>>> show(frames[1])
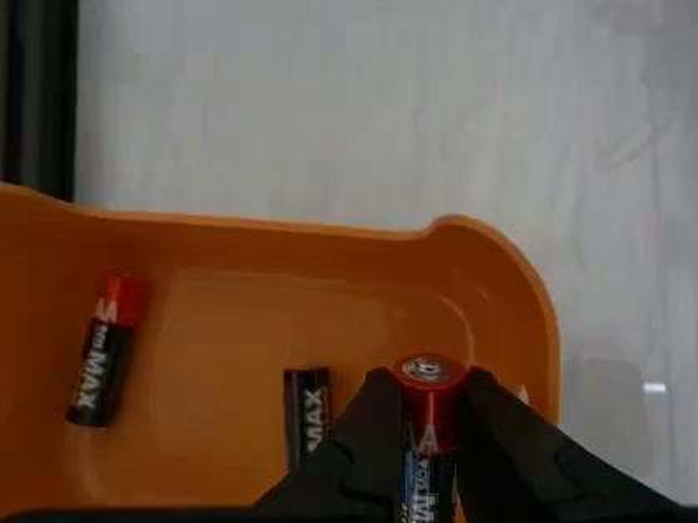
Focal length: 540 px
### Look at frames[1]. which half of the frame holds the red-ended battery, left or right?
Left.

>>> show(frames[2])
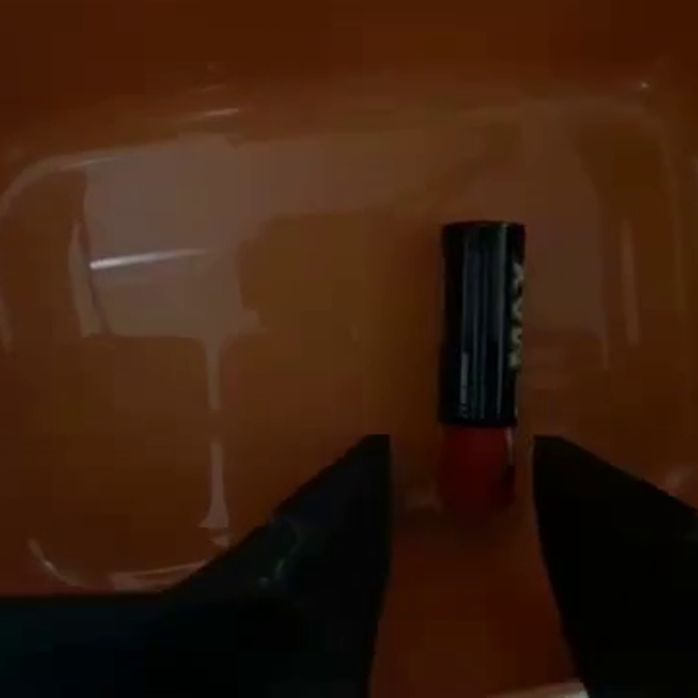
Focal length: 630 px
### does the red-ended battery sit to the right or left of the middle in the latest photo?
Right.

